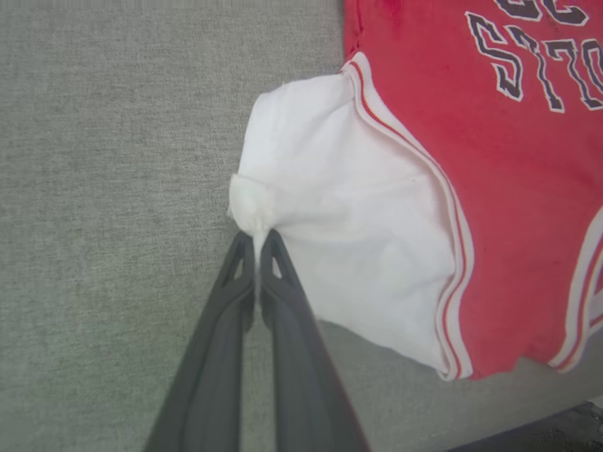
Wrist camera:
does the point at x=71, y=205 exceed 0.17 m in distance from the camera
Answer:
no
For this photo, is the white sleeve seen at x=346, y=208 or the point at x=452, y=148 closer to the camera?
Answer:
the white sleeve seen at x=346, y=208
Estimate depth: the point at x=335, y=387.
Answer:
0.059 m
